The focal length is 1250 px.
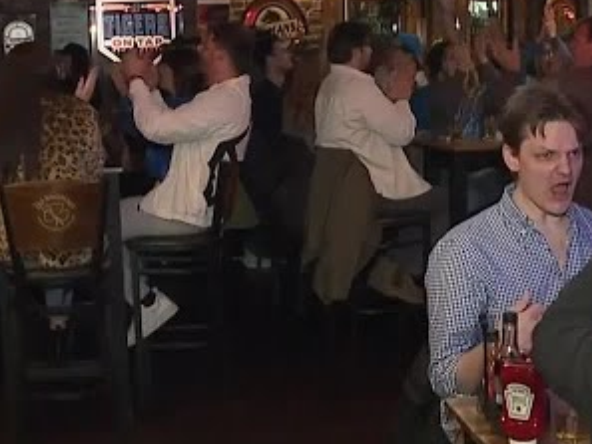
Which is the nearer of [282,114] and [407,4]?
[282,114]

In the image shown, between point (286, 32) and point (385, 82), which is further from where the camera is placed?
point (286, 32)

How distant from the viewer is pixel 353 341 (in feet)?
18.0

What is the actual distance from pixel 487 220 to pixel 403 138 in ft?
8.89

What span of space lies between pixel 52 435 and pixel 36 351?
844 mm

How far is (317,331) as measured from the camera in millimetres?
5851

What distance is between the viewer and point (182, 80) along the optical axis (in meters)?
6.36

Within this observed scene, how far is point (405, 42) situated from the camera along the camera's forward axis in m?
6.93

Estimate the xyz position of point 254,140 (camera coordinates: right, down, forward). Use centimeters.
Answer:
(-19, -38, 581)

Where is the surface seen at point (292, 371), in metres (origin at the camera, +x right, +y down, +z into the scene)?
(-0.02, 0.62, 5.23)

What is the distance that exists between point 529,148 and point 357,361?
2.71 meters

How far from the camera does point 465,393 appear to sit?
2609 mm

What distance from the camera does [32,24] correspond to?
9.53 m

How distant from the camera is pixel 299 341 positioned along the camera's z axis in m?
5.70

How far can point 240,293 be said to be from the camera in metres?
6.62

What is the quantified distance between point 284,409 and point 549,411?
243 cm

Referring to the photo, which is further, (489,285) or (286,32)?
(286,32)

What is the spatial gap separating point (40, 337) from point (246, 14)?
4.81 meters

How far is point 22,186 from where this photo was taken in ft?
13.6

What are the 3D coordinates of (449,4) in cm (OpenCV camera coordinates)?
(117, -165, 953)

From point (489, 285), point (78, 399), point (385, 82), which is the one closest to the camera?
point (489, 285)

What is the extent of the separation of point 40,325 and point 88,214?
4.38ft

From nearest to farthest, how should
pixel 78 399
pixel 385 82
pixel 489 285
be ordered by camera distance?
pixel 489 285
pixel 78 399
pixel 385 82
